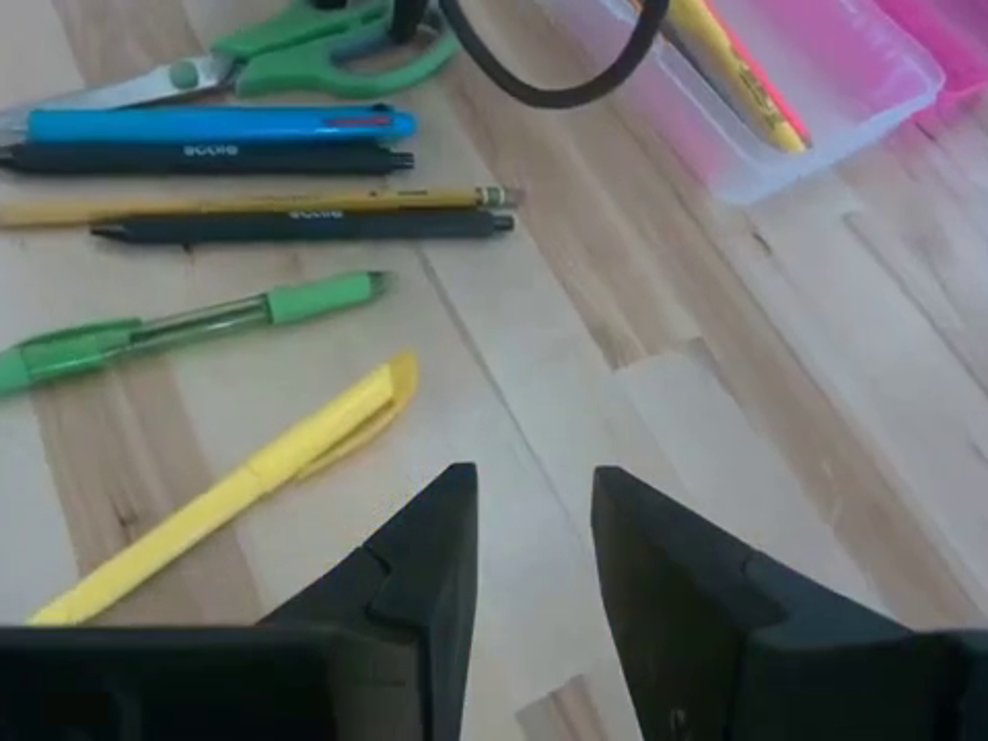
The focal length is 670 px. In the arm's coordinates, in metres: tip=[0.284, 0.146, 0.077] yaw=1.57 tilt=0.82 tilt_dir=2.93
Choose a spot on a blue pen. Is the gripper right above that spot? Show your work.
Blue pen: pixel (194, 124)
Spot straight below the gripper: (431, 578)
Gap right in the picture ≈ -0.092 m
Gap up in the picture ≈ 0.152 m
Picture right, in the arm's axes = (cos(yaw), sin(yaw)) = (cos(1.57), sin(1.57)) = (0.001, 1.000)
Picture up, in the arm's axes = (-sin(yaw), cos(yaw)) = (-1.000, 0.001)
Move = gap right · picture right + gap up · picture up = -0.092 · (0.001, 1.000) + 0.152 · (-1.000, 0.001) = (-0.152, -0.092) m
New position = tip + move = (0.284, 0.146) + (-0.152, -0.092) = (0.132, 0.054) m
Length of the move = √((-0.152)² + (-0.092)²) = 0.178 m
Lined up (within 0.02 m)? 0.178 ≥ 0.02, so no
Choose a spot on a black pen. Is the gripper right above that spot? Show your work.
Black pen: pixel (422, 223)
Spot straight below the gripper: (431, 578)
Gap right in the picture ≈ -0.008 m
Gap up in the picture ≈ 0.125 m
Picture right, in the arm's axes = (cos(yaw), sin(yaw)) = (cos(1.57), sin(1.57)) = (0.001, 1.000)
Picture up, in the arm's axes = (-sin(yaw), cos(yaw)) = (-1.000, 0.001)
Move = gap right · picture right + gap up · picture up = -0.008 · (0.001, 1.000) + 0.125 · (-1.000, 0.001) = (-0.125, -0.008) m
New position = tip + move = (0.284, 0.146) + (-0.125, -0.008) = (0.159, 0.138) m
Length of the move = √((-0.125)² + (-0.008)²) = 0.125 m
Lined up (within 0.02 m)? 0.125 ≥ 0.02, so no
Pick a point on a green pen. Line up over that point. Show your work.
Green pen: pixel (75, 350)
Spot straight below the gripper: (431, 578)
Gap right in the picture ≈ -0.108 m
Gap up in the picture ≈ 0.059 m
Picture right, in the arm's axes = (cos(yaw), sin(yaw)) = (cos(1.57), sin(1.57)) = (0.001, 1.000)
Picture up, in the arm's axes = (-sin(yaw), cos(yaw)) = (-1.000, 0.001)
Move = gap right · picture right + gap up · picture up = -0.108 · (0.001, 1.000) + 0.059 · (-1.000, 0.001) = (-0.059, -0.108) m
New position = tip + move = (0.284, 0.146) + (-0.059, -0.108) = (0.225, 0.038) m
Length of the move = √((-0.059)² + (-0.108)²) = 0.123 m
Lined up before moving (within 0.02 m)? 0.123 ≥ 0.02, so no
